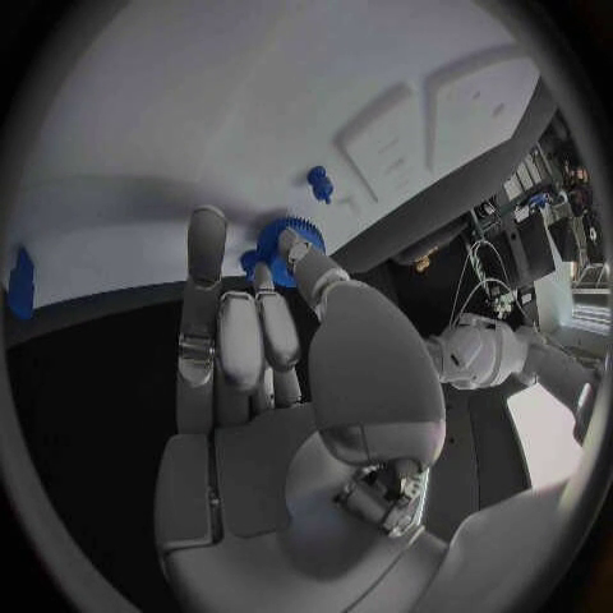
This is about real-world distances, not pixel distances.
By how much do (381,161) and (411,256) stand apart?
4.486 ft

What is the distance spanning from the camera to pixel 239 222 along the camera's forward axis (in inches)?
4.66

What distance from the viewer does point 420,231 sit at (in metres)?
0.44

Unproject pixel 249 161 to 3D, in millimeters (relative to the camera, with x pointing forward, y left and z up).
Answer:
(78, 28, 62)

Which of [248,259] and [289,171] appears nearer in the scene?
[289,171]

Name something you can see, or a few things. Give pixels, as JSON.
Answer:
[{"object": "gear", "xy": [271, 238]}, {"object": "white board", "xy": [192, 116]}]

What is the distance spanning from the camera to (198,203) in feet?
0.28

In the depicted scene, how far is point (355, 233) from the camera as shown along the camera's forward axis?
9.79 inches

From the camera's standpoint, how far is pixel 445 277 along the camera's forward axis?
2035 millimetres

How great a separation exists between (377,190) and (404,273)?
110.05 inches

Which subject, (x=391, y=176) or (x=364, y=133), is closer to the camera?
(x=364, y=133)

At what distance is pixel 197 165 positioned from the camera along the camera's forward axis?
64 millimetres

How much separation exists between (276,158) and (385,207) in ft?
0.57

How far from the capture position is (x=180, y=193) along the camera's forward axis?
0.07m

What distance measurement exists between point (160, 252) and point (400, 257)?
146.3 cm

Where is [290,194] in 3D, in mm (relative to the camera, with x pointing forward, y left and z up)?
(118, 8, 66)

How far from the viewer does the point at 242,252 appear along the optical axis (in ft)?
0.51

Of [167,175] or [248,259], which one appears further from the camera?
[248,259]
